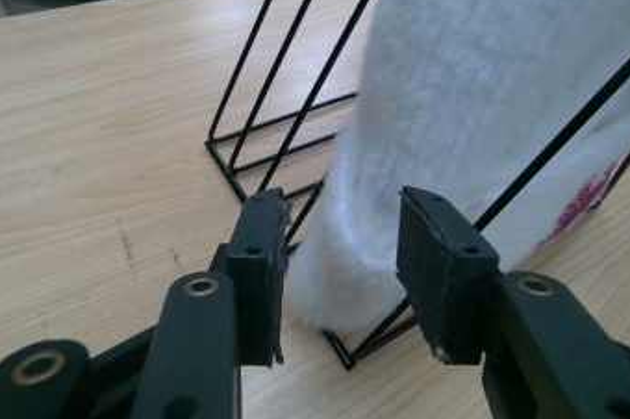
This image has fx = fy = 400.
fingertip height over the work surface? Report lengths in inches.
The drop is 3.6 in.
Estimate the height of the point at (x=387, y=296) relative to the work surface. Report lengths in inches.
Its height is 1.3 in.
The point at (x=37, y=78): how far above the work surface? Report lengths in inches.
It's 0.0 in up.
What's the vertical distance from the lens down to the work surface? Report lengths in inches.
It's 7.3 in up.
